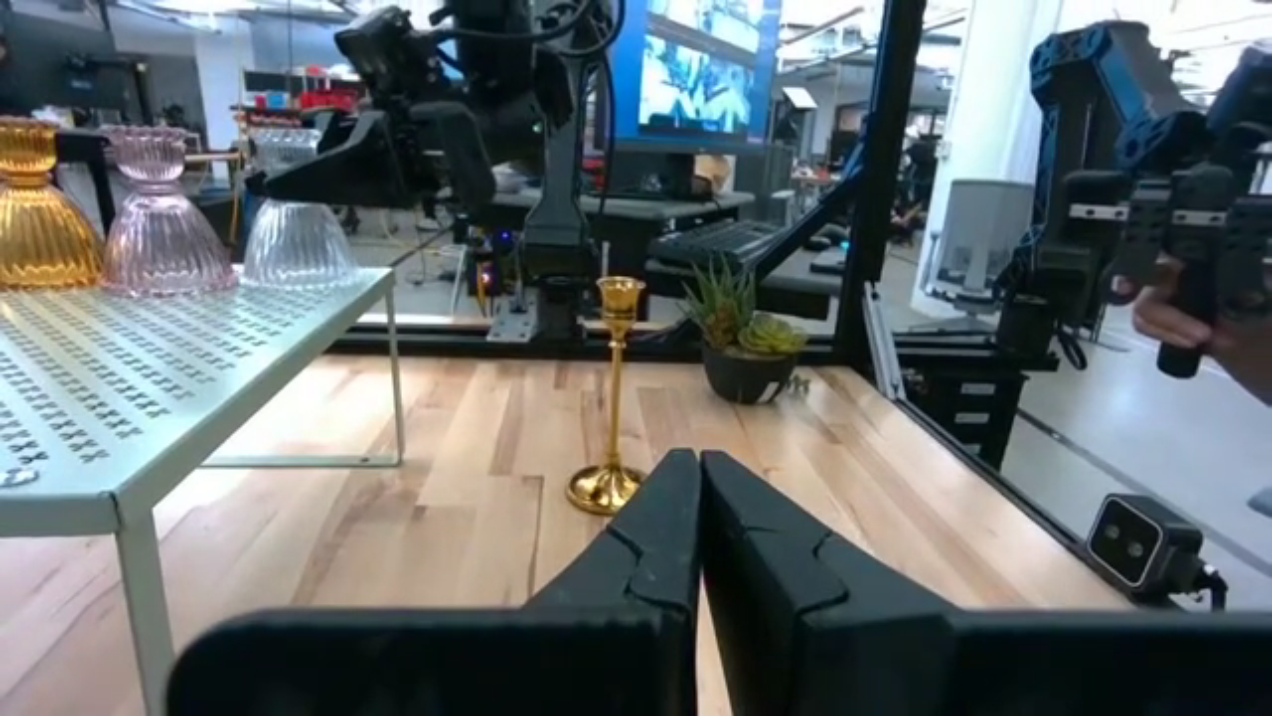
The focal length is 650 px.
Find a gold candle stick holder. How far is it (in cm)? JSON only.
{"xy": [603, 486], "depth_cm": 42.9}
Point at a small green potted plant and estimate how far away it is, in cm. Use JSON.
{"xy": [752, 345], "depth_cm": 57.5}
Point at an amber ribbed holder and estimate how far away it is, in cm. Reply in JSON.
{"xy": [50, 245], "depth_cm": 34.8}
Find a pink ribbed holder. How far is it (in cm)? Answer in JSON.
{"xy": [165, 249], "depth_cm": 36.1}
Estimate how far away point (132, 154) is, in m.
0.344
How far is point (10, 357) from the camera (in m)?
0.230
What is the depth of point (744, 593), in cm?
7.7
